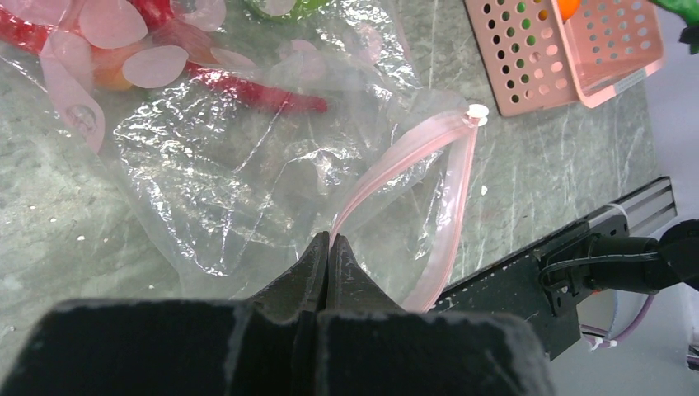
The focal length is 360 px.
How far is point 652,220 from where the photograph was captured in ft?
1.782

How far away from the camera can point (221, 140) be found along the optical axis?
0.760ft

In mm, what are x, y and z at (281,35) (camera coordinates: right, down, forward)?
(-48, -118, 254)

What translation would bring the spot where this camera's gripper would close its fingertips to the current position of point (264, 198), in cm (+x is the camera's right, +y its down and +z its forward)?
(-5.1, -1.9, 9.3)

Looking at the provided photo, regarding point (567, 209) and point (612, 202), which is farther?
point (612, 202)

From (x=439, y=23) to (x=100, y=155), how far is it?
300mm

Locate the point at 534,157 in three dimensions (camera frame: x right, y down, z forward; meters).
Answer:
(0.210, -0.048, 0.400)

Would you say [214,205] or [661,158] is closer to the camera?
[214,205]

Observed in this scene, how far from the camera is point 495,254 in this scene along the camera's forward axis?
0.356 metres

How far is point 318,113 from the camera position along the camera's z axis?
26.2 cm

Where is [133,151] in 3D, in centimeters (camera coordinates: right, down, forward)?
(-12.5, -2.9, 20.6)

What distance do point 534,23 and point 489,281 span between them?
23.7 centimetres

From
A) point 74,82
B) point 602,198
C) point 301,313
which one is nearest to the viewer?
point 301,313

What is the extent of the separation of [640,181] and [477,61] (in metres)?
0.373

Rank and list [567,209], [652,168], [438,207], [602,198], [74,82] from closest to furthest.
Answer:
1. [74,82]
2. [438,207]
3. [567,209]
4. [602,198]
5. [652,168]

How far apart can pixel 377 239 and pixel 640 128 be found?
0.523 meters

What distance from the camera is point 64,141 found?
188 mm

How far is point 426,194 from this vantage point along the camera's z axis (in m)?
0.313

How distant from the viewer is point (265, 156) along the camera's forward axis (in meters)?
0.245

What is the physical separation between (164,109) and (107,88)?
0.030 m

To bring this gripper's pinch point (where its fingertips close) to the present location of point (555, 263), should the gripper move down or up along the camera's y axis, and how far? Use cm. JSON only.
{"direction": "down", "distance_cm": 5.3}

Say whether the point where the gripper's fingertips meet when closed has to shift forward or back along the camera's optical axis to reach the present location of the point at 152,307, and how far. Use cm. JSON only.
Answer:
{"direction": "back", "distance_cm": 11.6}

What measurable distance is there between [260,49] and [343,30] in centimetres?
7.1

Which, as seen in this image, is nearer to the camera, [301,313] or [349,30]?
[301,313]

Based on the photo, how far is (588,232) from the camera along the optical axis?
0.437 m

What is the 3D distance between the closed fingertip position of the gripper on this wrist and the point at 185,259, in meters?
0.117

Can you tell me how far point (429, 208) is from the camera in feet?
1.031
